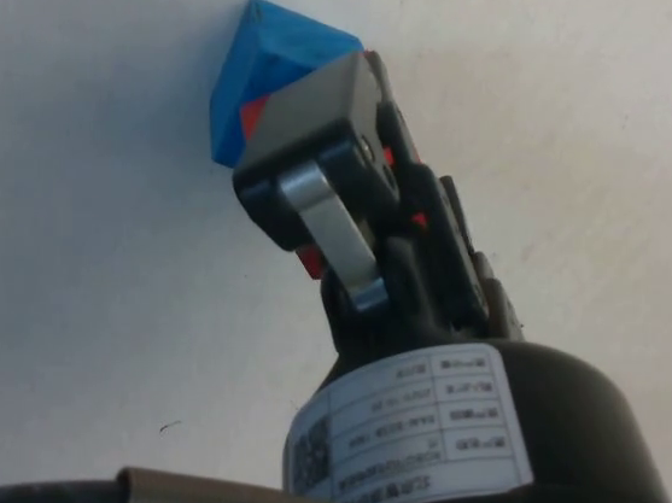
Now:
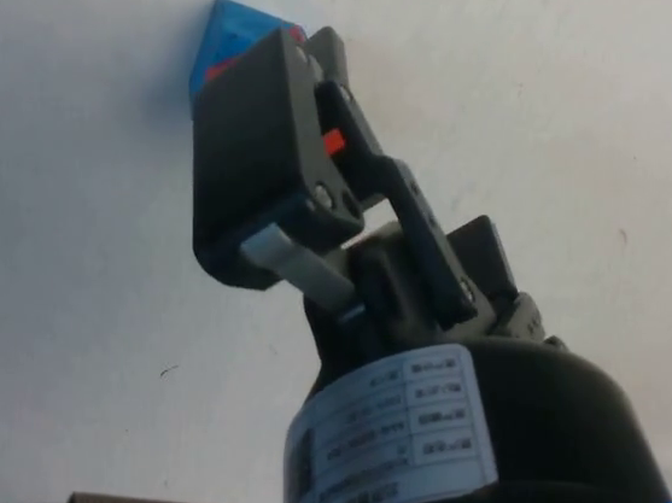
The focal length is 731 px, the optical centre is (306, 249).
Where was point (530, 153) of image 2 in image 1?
[624, 197]
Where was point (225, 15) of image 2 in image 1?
[261, 23]
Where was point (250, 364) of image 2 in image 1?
[264, 420]
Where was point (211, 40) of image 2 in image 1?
[243, 57]
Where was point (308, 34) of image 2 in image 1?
[365, 46]
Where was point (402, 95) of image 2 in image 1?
[476, 125]
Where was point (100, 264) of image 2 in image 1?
[91, 310]
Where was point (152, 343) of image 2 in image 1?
[151, 396]
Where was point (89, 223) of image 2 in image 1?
[78, 264]
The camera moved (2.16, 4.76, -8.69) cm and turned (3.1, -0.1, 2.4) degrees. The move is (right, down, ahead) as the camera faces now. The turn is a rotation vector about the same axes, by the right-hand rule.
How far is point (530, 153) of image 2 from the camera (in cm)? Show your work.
Same point in image 1: (624, 197)
Lens distortion: small
Corrected for the turn = (624, 197) rotated by (-3.1, 0.1, -2.4) degrees = (623, 223)
Disparity in x = 623 - 530 = 93 px
Pixels from centre = 623 - 306 = 317 px
Depth = (focal length * move right - pixels from centre * move ahead) / disparity = (731 * 2.16 - 317 * (-8.69)) / 93 = (1578.96 - (-2754.73)) / 93 = 4333.69 / 93 = 46.6 cm
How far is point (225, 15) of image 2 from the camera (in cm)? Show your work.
Same point in image 1: (261, 23)
Lens distortion: small
Corrected for the turn = (261, 23) rotated by (-3.1, 0.1, -2.4) degrees = (254, 68)
Disparity in y = 68 - 15 = 53 px
Pixels from centre = 68 - 249 = -181 px
Depth = (focal length * move down - pixels from centre * move ahead) / disparity = (731 * 4.76 - (-181) * (-8.69)) / 53 = (3479.56 - 1572.89) / 53 = 1906.67 / 53 = 36.0 cm
